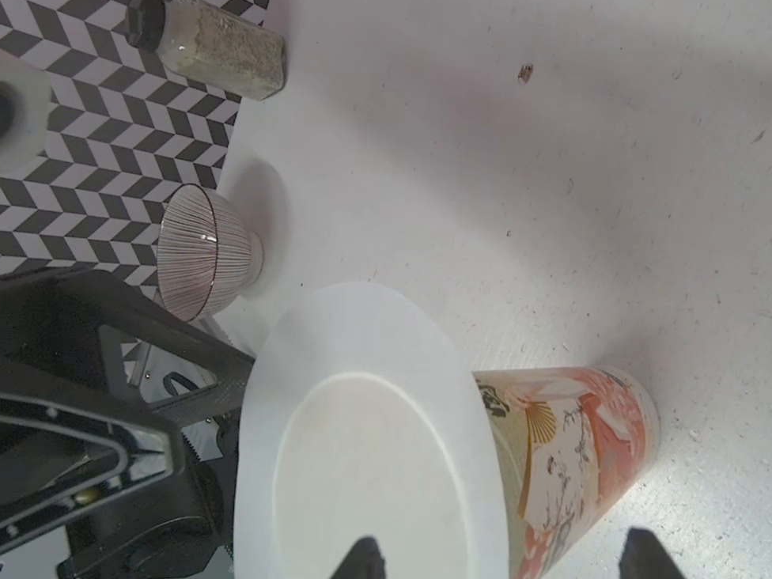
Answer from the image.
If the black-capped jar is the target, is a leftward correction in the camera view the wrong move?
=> no
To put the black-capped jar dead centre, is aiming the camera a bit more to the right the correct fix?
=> no
